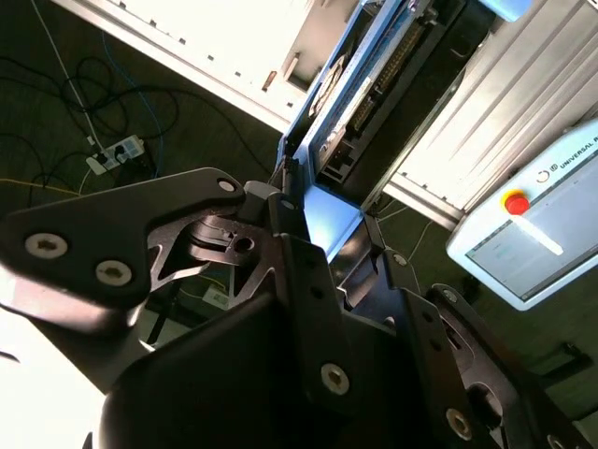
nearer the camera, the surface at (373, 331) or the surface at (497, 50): The surface at (373, 331).
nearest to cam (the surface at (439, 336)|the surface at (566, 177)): The surface at (439, 336).
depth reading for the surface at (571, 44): 0.463 m.
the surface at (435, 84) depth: 0.124 m.
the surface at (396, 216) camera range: 1.571 m.
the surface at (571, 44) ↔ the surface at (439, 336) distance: 0.546 m.
